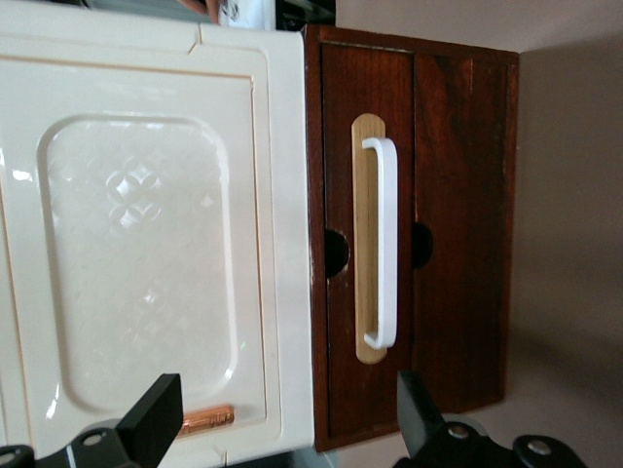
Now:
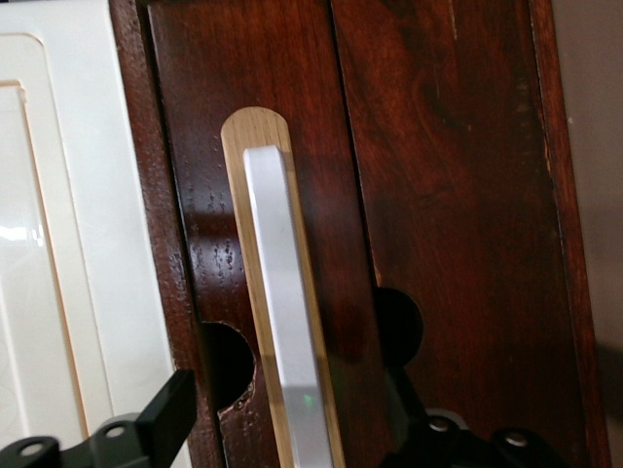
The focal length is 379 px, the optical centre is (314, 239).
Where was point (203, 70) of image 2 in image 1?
[347, 88]
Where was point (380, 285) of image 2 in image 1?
[416, 221]
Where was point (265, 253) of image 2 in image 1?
[382, 191]
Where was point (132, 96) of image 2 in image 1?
[309, 95]
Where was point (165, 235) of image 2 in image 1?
[315, 176]
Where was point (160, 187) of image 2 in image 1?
[316, 149]
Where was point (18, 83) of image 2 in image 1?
[250, 77]
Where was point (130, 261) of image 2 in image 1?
[294, 188]
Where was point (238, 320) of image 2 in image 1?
[345, 229]
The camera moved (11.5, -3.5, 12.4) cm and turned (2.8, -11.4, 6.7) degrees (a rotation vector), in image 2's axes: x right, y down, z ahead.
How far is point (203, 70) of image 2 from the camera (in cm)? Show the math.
Same point in image 1: (347, 88)
Lens distortion: small
Corrected for the turn = (347, 88) rotated by (-2.8, 11.4, -6.7) degrees = (406, 97)
Parallax in x = 406 − 203 = 203 px
Pixels from centre = 406 − 314 = 92 px
Depth = (focal length × move right − pixels from centre × move ahead) / parallax = (379 × 11.5 − 92 × 12.4) / 203 = (4358.5 − 1140.8) / 203 = 3217.7 / 203 = 15.9 cm
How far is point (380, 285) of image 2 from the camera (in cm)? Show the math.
Same point in image 1: (416, 221)
Lens distortion: small
Corrected for the turn = (416, 221) rotated by (-2.8, 11.4, -6.7) degrees = (500, 222)
Parallax in x = 500 − 380 = 120 px
Pixels from centre = 500 − 314 = 186 px
Depth = (focal length × move right − pixels from centre × move ahead) / parallax = (379 × 11.5 − 186 × 12.4) / 120 = (4358.5 − 2306.4) / 120 = 2052.1 / 120 = 17.1 cm
